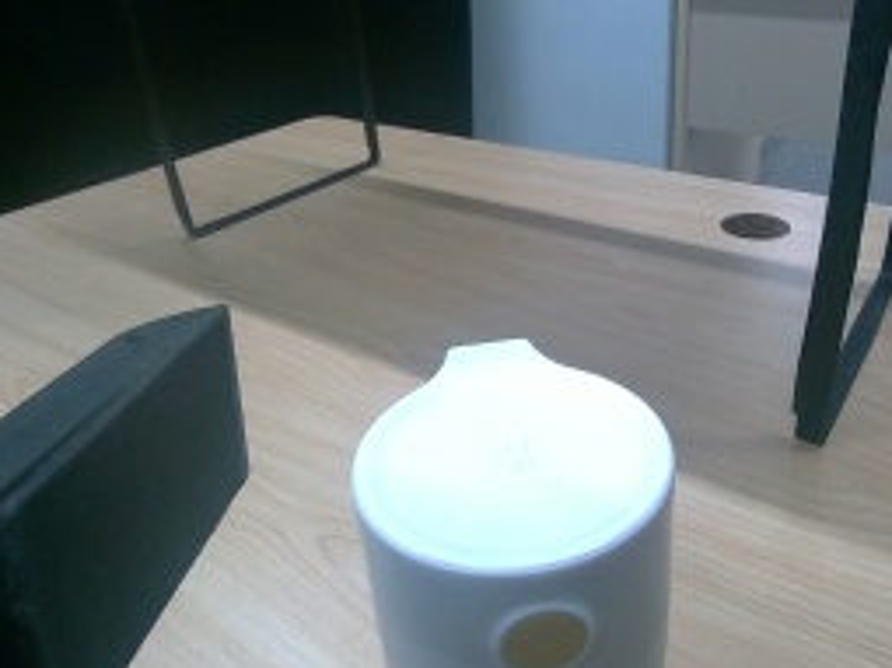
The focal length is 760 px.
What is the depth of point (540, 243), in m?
0.67
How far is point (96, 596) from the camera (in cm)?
6.6
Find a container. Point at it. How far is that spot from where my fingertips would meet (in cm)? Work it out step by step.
Where the fingertips would meet: pixel (601, 324), depth ≈ 11.2 cm
Container: pixel (512, 543), depth ≈ 13.6 cm
Ahead = object depth − fingertip depth = 13.6 − 11.2 = 2.4 cm
Right of the fingertips ≈ -1.4 cm
Down from the fingertips ≈ 4.1 cm
Straight-line distance = √(ahead² + right² + down²) = √(2.4² + (-1.4)² + 4.1²) = 5.0 cm
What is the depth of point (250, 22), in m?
1.39
